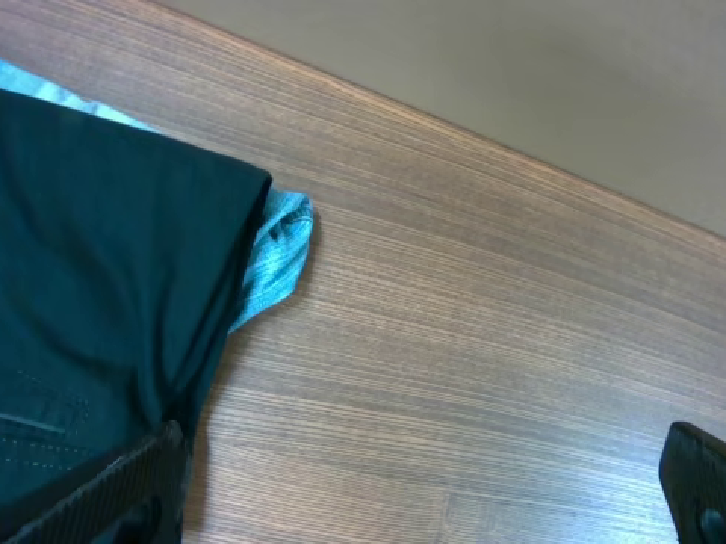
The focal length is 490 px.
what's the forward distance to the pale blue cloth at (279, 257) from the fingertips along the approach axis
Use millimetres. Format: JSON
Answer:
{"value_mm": 213}
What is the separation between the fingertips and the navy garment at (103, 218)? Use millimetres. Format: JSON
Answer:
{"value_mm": 238}
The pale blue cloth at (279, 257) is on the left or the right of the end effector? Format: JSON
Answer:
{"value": "left"}
